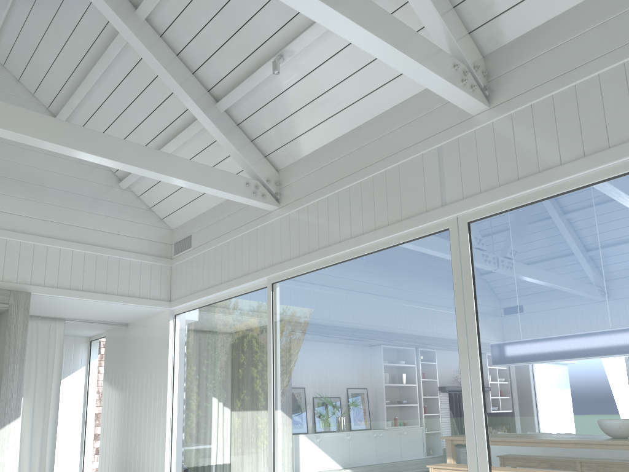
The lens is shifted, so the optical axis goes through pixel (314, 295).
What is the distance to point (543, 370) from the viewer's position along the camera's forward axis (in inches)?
126

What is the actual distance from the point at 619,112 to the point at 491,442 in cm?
206

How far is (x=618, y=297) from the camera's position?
2.93 meters

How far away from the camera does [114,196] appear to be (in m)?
6.66

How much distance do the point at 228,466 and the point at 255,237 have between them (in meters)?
2.39

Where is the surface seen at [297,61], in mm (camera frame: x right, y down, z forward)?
(-137, -1898, 4399)

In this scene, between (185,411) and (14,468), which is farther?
(185,411)

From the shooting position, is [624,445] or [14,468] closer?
[624,445]

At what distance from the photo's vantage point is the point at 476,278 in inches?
142

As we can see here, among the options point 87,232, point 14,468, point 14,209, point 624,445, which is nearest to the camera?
point 624,445

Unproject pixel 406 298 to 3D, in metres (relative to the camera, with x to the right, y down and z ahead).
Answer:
(0.69, 0.03, 4.04)

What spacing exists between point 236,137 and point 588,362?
3.63 meters

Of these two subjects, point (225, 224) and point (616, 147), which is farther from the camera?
point (225, 224)

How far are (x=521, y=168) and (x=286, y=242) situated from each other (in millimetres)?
2394

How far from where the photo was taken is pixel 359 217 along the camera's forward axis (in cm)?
448

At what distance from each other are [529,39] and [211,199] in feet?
12.6

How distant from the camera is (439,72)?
130 inches

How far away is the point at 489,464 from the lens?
3374 mm

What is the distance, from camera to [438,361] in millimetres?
3758

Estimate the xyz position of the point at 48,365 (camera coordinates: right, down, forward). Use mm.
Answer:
(-3488, 925, 7110)

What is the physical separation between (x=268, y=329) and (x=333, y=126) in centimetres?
198

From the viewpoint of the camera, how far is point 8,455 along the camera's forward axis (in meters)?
5.38

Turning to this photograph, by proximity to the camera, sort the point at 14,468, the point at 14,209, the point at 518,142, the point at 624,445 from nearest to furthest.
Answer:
the point at 624,445 → the point at 518,142 → the point at 14,468 → the point at 14,209
